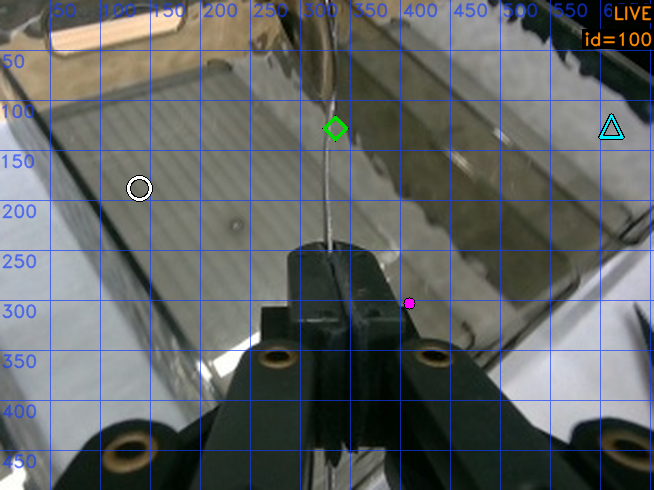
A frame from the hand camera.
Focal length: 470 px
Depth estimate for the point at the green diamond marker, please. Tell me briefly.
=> I'd say 11.0 in.
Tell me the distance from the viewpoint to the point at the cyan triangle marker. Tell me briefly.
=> Estimated at 13.6 in.
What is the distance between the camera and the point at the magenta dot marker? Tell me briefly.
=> It's about 10.2 in away.
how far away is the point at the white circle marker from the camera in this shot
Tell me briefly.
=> It's 10.0 in away.
